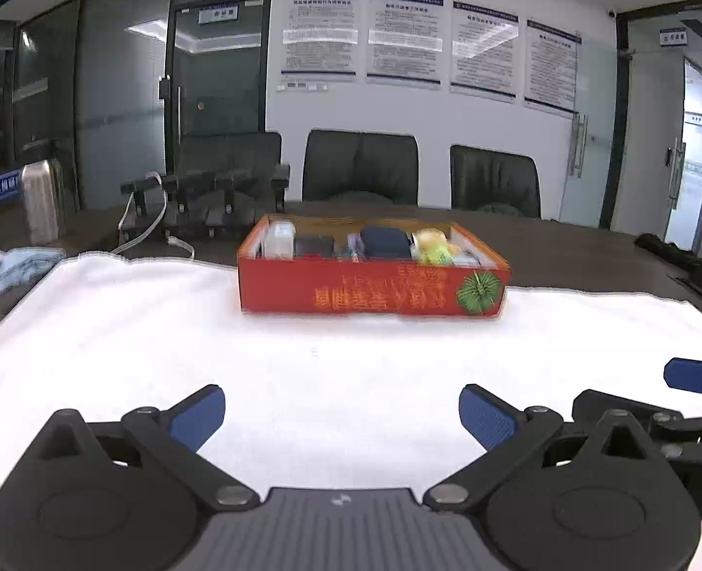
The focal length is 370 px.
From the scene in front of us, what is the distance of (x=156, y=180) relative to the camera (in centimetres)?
66.9

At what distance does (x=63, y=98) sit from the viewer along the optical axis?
7.959ft

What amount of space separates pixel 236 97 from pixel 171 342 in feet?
9.457

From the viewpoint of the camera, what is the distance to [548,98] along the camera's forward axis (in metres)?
2.541

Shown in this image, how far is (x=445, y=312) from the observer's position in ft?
1.417

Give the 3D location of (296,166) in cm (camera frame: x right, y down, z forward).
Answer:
(-44.0, -96.3, 285.3)

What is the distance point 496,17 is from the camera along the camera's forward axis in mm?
2271

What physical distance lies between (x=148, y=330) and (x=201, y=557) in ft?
1.277

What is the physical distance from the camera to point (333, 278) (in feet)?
1.325

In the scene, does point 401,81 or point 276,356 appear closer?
point 276,356

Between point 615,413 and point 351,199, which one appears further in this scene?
point 351,199

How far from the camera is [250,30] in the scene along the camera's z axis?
238.8 cm

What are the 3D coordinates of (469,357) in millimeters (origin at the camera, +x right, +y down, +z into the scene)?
(125, 74, 368)

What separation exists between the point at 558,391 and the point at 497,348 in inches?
3.49

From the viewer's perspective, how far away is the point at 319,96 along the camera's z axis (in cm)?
262.1

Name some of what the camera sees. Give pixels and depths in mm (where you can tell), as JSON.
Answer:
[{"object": "red box", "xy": [372, 280], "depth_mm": 409}, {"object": "white container", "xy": [279, 241], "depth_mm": 506}, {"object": "crumpled blue rag", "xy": [5, 268]}, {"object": "white cloth", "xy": [157, 330], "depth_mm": 371}]

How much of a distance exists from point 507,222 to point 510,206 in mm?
777

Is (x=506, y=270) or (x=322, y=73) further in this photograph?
(x=322, y=73)
